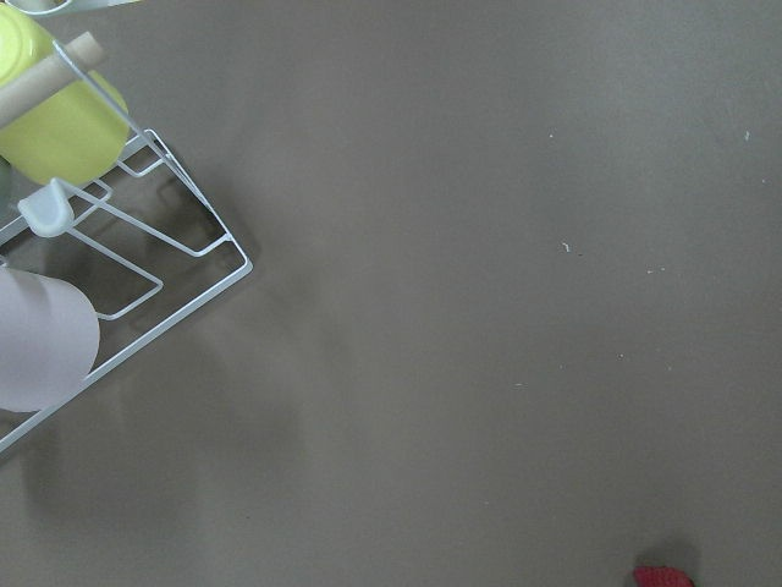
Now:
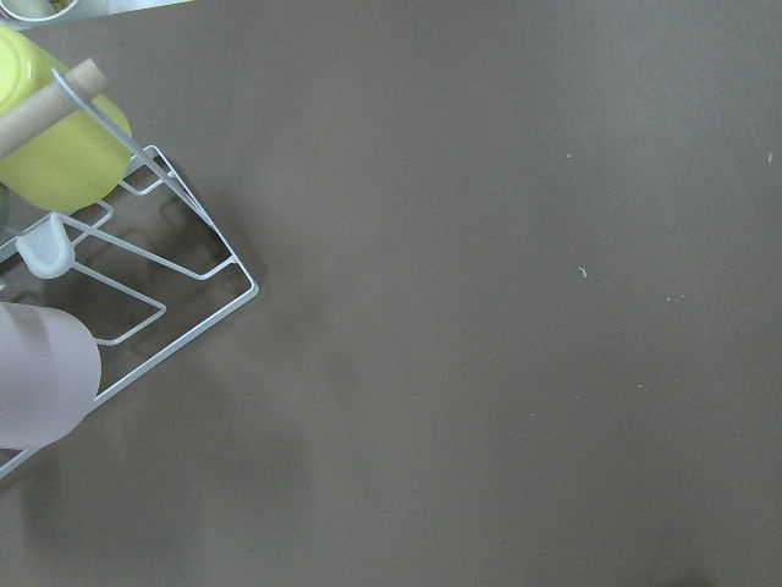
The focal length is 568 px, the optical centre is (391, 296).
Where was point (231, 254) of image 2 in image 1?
[225, 232]
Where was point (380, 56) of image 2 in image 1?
[369, 43]
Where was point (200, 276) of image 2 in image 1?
[196, 253]
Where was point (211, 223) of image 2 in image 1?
[207, 202]
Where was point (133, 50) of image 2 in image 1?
[131, 39]
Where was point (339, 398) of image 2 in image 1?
[330, 369]
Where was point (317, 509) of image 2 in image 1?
[309, 476]
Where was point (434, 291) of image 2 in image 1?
[422, 266]
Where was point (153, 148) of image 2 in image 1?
[151, 132]
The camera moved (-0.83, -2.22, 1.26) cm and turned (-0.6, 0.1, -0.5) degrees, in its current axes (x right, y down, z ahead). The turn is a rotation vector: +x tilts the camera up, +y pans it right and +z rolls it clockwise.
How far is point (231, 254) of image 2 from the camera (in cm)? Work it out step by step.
Match in image 1: (225, 232)
Lens distortion: small
Corrected for the turn = (225, 232) rotated by (0.6, -0.1, 0.5) degrees = (224, 224)
Shift in y = 224 - 254 = -30 px
Pixels from centre = 224 - 296 = -72 px
Depth = (focal length * move down - pixels from centre * move ahead) / shift = (568 * (-2.22) - (-72) * 1.26) / (-30) = (-1260.96 - (-90.72)) / (-30) = -1170.24 / (-30) = 39.0 cm
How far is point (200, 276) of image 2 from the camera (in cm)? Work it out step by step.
Match in image 1: (196, 253)
Lens distortion: small
Corrected for the turn = (196, 253) rotated by (0.6, -0.1, 0.5) degrees = (195, 245)
Shift in y = 245 - 276 = -31 px
Pixels from centre = 245 - 296 = -51 px
Depth = (focal length * move down - pixels from centre * move ahead) / shift = (568 * (-2.22) - (-51) * 1.26) / (-31) = (-1260.96 - (-64.26)) / (-31) = -1196.7 / (-31) = 38.6 cm
